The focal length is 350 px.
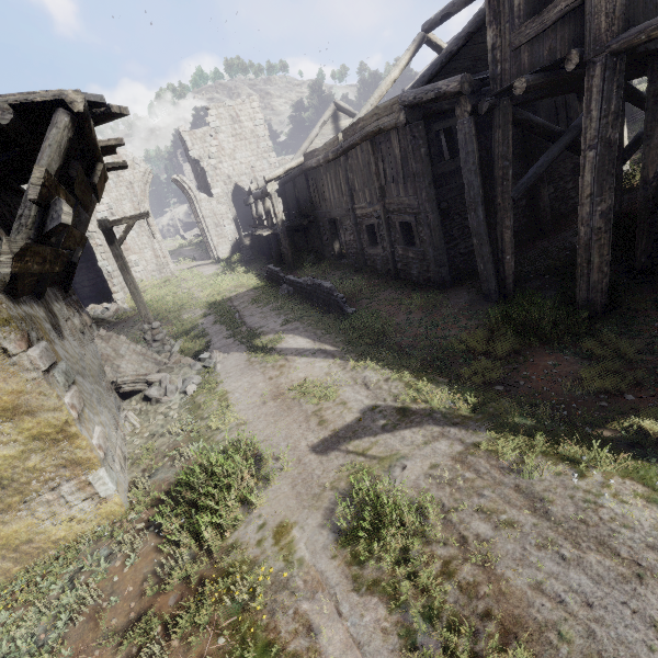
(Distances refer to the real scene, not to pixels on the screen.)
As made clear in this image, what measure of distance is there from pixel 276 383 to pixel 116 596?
467cm

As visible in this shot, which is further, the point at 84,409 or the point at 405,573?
the point at 84,409

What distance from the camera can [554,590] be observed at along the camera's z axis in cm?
331

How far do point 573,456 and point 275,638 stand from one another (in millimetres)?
4086

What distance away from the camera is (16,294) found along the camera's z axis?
5.12 m

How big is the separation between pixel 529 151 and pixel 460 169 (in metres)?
2.96

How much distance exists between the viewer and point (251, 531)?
481cm

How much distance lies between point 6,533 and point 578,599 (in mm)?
7208

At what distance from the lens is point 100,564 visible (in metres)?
5.03

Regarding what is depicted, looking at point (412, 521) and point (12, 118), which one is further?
point (12, 118)

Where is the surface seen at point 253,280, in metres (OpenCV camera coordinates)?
(-4.18, -2.73, 19.51)

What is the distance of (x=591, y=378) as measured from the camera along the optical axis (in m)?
5.75

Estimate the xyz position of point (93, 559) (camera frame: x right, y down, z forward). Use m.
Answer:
(-3.43, 3.37, 5.08)

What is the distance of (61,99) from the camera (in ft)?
16.9

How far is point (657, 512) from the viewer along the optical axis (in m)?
3.72

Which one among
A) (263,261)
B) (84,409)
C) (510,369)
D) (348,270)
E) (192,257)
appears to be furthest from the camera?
(192,257)

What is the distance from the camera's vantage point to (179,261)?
29.8 metres

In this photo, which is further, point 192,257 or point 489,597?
point 192,257

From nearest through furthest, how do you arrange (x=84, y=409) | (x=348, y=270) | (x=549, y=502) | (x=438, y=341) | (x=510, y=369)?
1. (x=549, y=502)
2. (x=84, y=409)
3. (x=510, y=369)
4. (x=438, y=341)
5. (x=348, y=270)

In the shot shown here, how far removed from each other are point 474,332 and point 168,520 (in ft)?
22.9

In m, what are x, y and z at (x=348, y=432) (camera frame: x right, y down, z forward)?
(0.34, 1.81, 6.15)

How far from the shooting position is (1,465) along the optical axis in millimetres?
4901

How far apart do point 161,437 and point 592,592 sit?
7.59 meters
